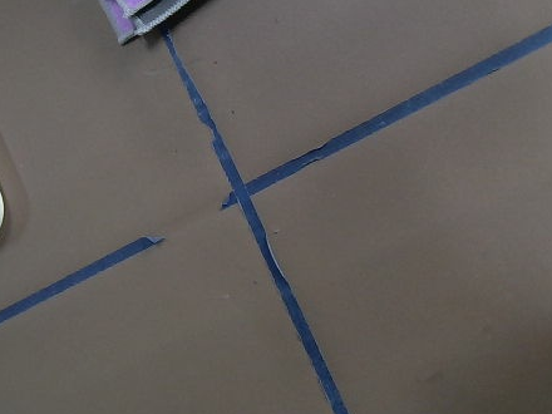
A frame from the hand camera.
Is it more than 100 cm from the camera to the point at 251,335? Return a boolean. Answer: False
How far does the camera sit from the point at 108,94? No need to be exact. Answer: 46 cm
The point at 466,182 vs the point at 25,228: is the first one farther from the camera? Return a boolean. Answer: False
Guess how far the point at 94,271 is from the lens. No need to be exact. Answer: 47 cm
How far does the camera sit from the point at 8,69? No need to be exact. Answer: 48 cm
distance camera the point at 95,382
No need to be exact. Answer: 47 cm
